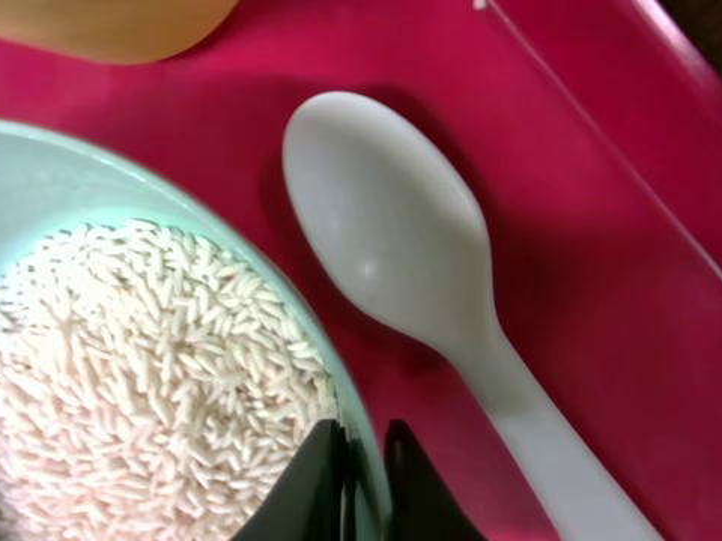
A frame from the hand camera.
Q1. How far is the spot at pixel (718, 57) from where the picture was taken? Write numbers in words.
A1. four inches

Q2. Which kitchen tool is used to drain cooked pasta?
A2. A colander

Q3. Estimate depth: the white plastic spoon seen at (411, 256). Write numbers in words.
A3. four inches

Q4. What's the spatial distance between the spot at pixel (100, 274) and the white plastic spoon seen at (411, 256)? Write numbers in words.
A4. three inches

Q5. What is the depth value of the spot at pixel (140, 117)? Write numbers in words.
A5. four inches

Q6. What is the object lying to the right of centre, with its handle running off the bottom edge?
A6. It is a white spoon.

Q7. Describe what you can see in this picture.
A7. A gripper's dark fingertips are at the rim of a pale bowl of white rice-like grains, next to a white spoon on a red surface, with part of a yellowish object at the top left.

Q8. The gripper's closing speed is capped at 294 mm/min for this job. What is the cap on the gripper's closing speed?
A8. 294 mm/min

